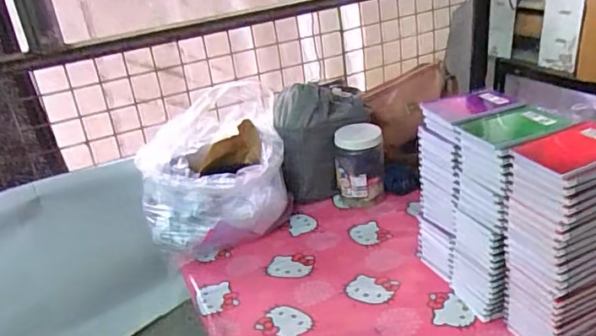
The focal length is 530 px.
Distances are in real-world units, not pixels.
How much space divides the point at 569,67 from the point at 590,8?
152mm

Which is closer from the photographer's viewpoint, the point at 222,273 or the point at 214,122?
the point at 222,273

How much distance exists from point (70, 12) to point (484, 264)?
1540 millimetres

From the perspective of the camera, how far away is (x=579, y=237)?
60.8cm

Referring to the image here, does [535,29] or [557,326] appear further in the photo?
[535,29]

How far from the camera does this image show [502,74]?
4.333ft

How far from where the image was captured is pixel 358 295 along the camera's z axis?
860mm

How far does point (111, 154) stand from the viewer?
106.7 cm

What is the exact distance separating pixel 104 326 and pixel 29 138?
1.373ft

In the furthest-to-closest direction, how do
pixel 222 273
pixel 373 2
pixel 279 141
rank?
pixel 373 2 → pixel 279 141 → pixel 222 273

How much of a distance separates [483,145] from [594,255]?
185 millimetres

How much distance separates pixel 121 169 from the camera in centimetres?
108.5

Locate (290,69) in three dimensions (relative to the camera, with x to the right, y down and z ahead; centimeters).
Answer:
(-1.7, -22.8, 121.5)

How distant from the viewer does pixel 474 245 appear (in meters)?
0.76

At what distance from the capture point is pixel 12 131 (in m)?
1.04

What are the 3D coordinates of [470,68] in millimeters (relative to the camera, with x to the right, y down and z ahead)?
(469, -270, 1427)

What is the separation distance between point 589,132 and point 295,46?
695 mm

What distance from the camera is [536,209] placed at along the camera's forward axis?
62.1cm

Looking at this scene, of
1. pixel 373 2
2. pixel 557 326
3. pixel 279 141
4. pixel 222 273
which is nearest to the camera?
pixel 557 326

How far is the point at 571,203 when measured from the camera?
0.58m

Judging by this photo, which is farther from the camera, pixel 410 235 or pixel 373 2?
pixel 373 2

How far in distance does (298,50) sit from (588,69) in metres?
0.63

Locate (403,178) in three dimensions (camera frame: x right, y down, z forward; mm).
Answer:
(231, 23, 1144)
